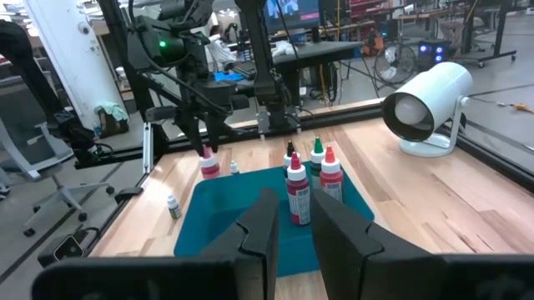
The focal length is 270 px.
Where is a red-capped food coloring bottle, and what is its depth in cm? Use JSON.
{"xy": [297, 178], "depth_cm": 39.8}
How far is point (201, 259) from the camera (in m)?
0.04
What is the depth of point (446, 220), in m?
0.39
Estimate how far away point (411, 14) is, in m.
3.82
